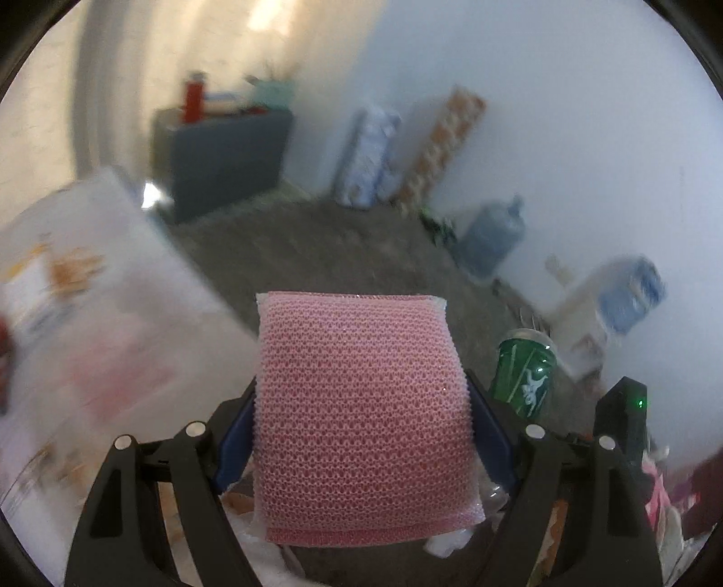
Input: How far is the surface at (410,168) from where the picture was taken? Report lengths in centimetres. Return JSON.
Output: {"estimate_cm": 143.8}
Input: Is the surface at (155,367) in excess of 30 cm from the lens? Return JSON.
Output: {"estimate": false}
Input: Estimate, in the real 3D scene, the distance from the surface at (307,280) to the surface at (410,168). Report lengths in centimetres. Return JSON.
Output: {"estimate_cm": 95.6}
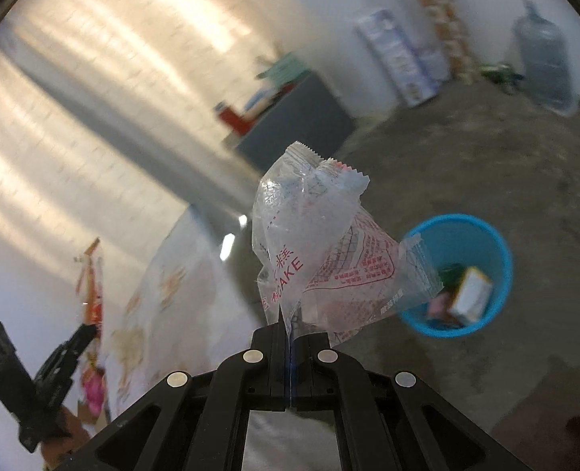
Input: How far is the surface at (168,363) from where the picture was taken? Report lengths in centimetres. Return JSON.
Output: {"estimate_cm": 32.1}
Input: Is the surface at (131,287) in excess of 90 cm from the lens? Return JSON.
Output: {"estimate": true}
Input: Estimate, in the real 3D scene, the distance from the surface at (294,138) to the surface at (259,167). Report lengths in centimetres. Return JSON.
Output: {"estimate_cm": 21.2}
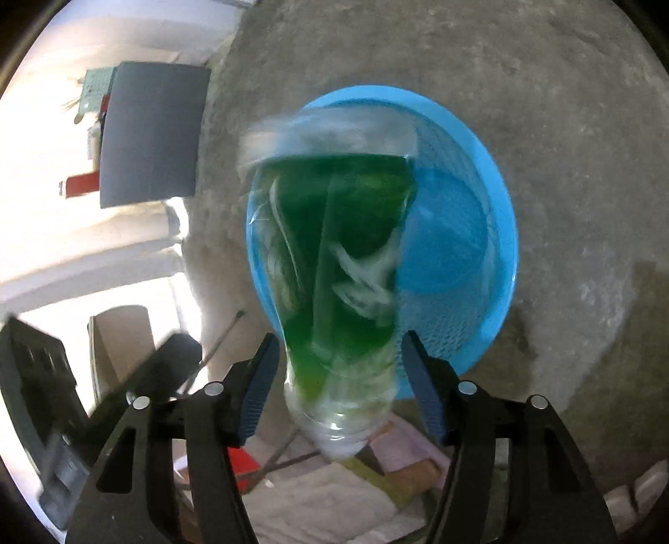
Input: How far is the surface at (441,78) from where the picture was taken? Report lengths in centimetres. Return JSON.
Output: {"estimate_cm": 30.6}
Input: Is the surface at (185,160) in excess of 170 cm from the lens? Return JSON.
Output: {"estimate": false}
Input: Estimate, in the real 3D scene, the distance from the surface at (185,160) to the surface at (299,60). Report lengths in centimetres. Return JSON.
Output: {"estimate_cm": 60.3}
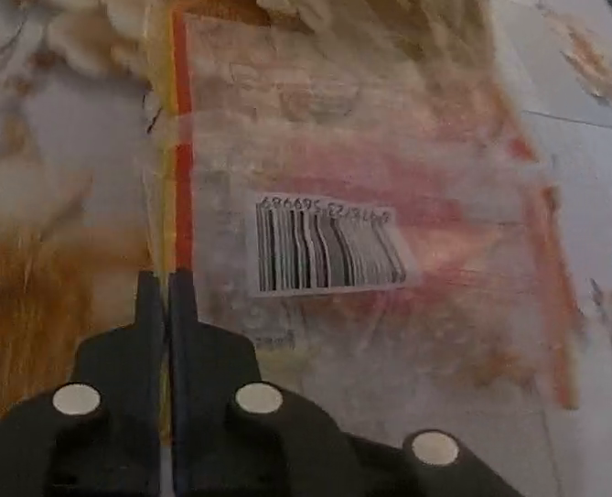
Input: How far is the surface at (262,300) from where the picture was taken? Report lengths in centimetres. Return JSON.
Output: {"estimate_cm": 15.8}
Input: Is the surface at (262,434) in excess of 5 cm from the lens? Return JSON.
Output: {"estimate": true}
Input: Estimate, in the real 3D scene, the distance from the surface at (401,149) to the surface at (262,434). Report lengths in centimetres. Return JSON.
Output: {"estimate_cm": 15.2}
